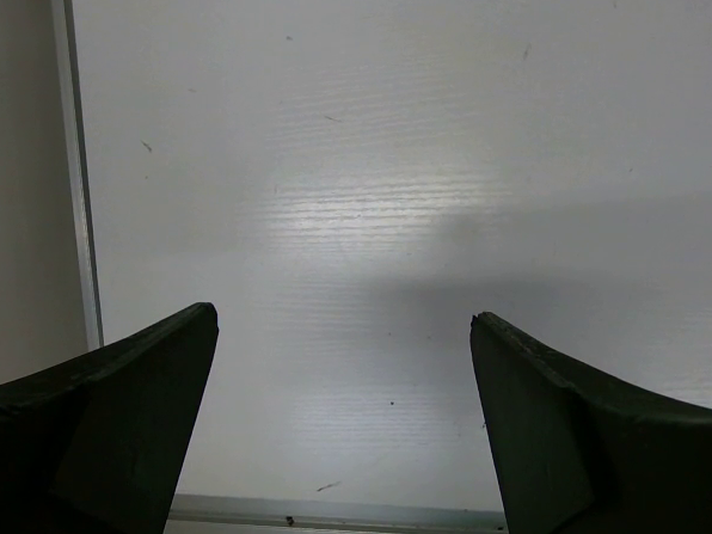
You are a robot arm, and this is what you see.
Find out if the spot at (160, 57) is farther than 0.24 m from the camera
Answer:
yes
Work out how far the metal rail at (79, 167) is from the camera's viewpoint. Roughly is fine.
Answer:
about 0.33 m
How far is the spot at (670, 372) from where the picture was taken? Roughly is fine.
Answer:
about 0.26 m
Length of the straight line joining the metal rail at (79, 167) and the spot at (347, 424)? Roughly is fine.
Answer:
about 0.26 m
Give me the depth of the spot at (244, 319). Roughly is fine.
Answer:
about 0.31 m
